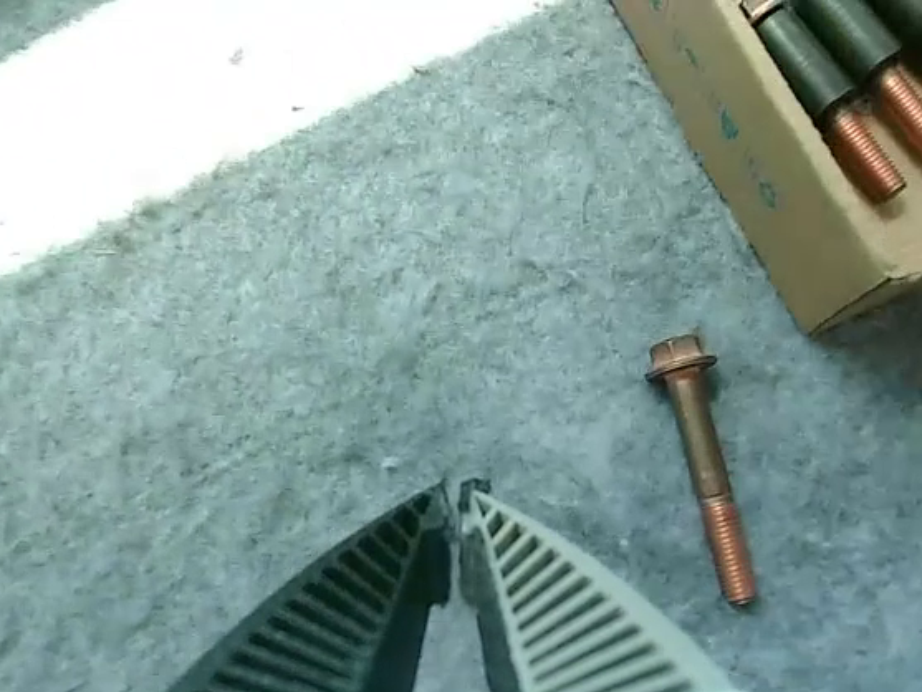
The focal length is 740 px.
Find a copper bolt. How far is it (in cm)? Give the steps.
Pixel: (681, 363)
Opposite edges: (676, 339), (720, 588)
Apparent span = √((720 - 676)² + (588 - 339)²) = 253 px
Physical span ≈ 7.0 cm
Depth = focal length × physical span / apparent span = 740 × 7.0 / 253 = 20.5 cm
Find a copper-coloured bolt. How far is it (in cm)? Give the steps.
Pixel: (858, 149)
Opposite edges: (833, 116), (891, 197)
Apparent span = √((891 - 833)² + (197 - 116)²) = 100 px
Physical span ≈ 3.0 cm
Depth = focal length × physical span / apparent span = 740 × 3.0 / 100 = 22.2 cm
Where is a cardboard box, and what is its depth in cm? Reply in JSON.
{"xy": [838, 255], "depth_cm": 18.7}
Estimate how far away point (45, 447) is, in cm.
22.8
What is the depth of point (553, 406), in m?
0.222
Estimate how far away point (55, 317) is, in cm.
23.9
